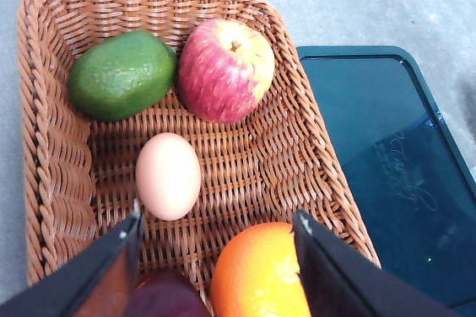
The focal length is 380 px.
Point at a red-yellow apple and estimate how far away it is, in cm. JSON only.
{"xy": [225, 69], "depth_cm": 25.9}
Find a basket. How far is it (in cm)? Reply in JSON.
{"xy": [51, 148], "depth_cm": 22.1}
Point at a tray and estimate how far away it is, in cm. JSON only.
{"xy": [380, 148], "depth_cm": 36.8}
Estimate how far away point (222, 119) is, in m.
0.290
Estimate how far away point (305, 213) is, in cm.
12.6
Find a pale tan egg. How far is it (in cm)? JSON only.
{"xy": [167, 175], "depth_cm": 24.3}
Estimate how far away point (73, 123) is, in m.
0.262
